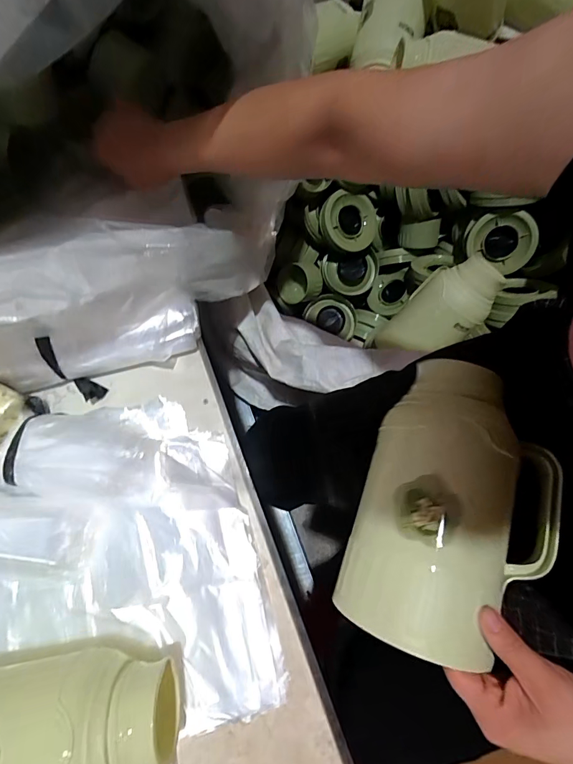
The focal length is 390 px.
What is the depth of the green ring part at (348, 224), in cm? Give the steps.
Edge pixels: (341, 188), (341, 252)
Actual size ≈ 14.6 cm
Size in pixels = 252 - 188 = 64 px
Depth = focal length * actual size / size in pixels = 390 * 14.6 / 64 = 89.0 cm
